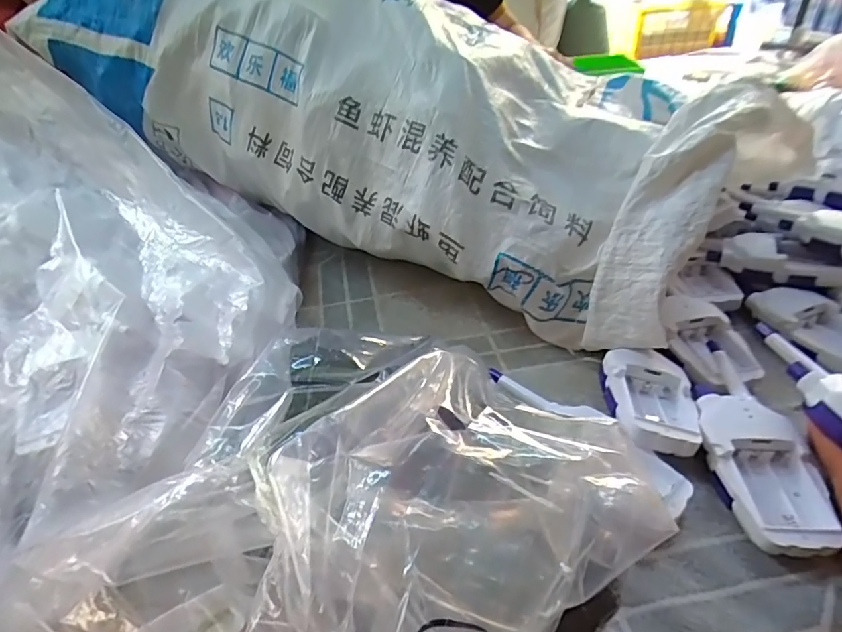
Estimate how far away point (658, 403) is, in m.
0.377
